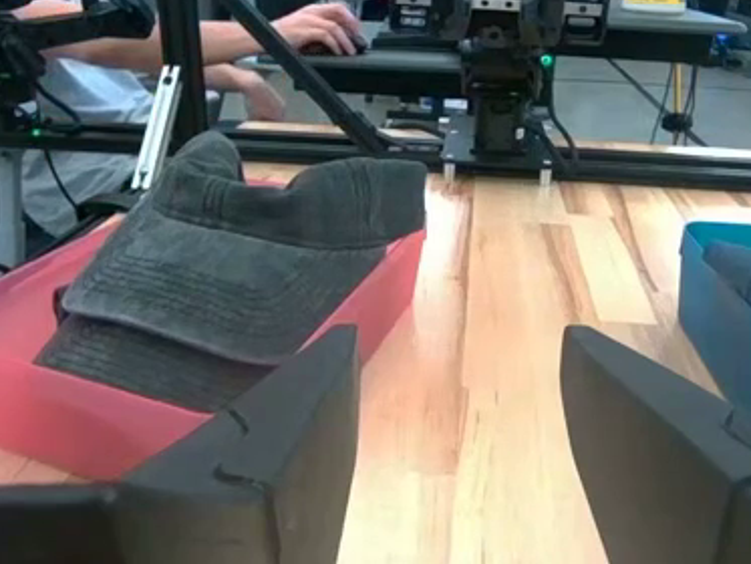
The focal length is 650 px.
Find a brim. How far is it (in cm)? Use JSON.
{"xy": [224, 291], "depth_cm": 32.1}
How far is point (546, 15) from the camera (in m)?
0.52
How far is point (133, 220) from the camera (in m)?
0.34
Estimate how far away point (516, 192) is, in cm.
70.3
